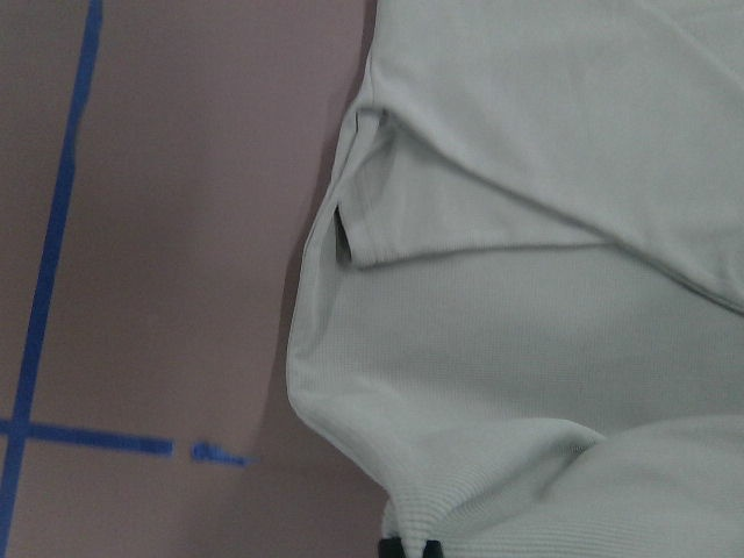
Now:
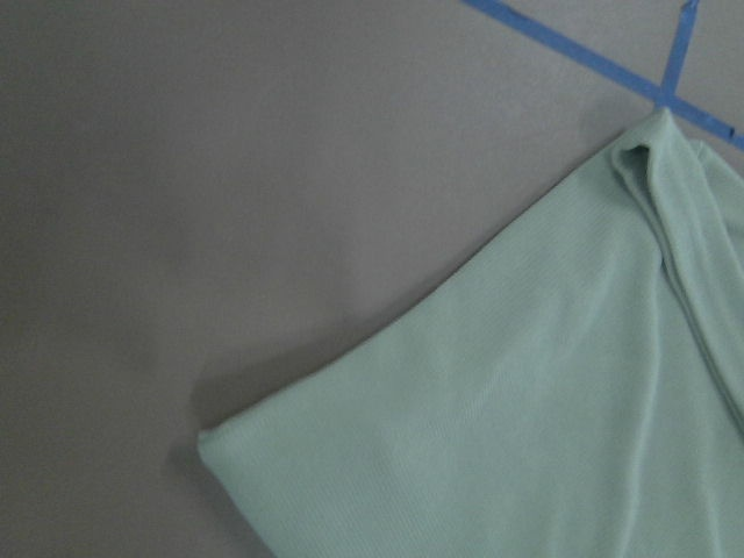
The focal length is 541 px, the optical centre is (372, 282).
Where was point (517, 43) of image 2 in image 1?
out of view
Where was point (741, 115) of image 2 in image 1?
out of view
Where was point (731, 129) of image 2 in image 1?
out of view
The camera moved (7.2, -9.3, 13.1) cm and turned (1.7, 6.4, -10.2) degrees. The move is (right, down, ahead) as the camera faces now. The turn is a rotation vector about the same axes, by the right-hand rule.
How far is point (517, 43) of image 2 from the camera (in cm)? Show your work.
In image 1: out of view, so can't triangulate
Estimated depth ≈ 27.7 cm
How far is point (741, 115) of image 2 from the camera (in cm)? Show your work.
In image 1: out of view, so can't triangulate
Estimated depth ≈ 31.2 cm
